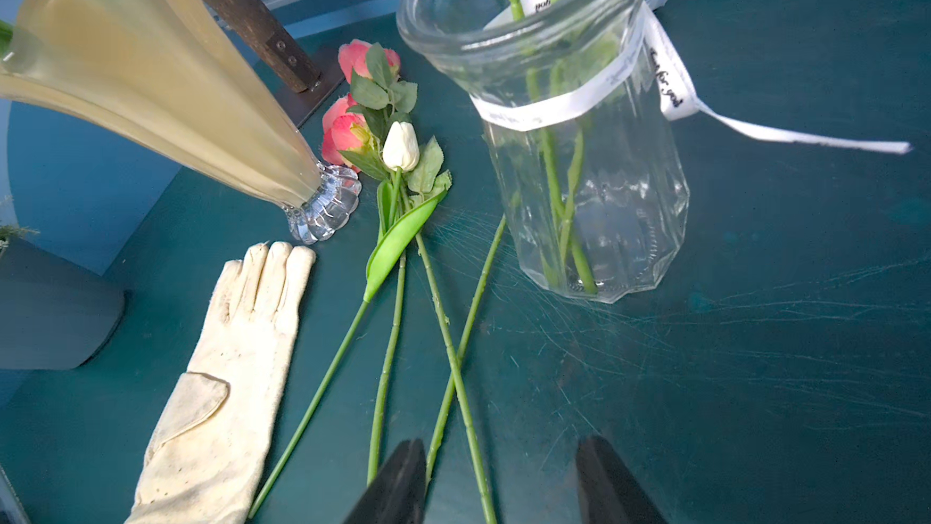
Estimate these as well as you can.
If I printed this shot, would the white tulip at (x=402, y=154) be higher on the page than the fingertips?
Yes.
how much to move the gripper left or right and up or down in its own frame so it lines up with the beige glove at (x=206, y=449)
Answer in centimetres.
Left: 24.6 centimetres, down: 18.3 centimetres.
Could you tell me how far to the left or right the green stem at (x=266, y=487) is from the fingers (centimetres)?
Left: 17.3 centimetres.
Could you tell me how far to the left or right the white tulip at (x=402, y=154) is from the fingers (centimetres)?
Left: 8.9 centimetres.
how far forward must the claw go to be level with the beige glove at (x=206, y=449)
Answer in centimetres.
14.3 centimetres.
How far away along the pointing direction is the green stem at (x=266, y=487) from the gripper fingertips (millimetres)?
109 millimetres.
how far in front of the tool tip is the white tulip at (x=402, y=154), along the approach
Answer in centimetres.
28.9 centimetres.
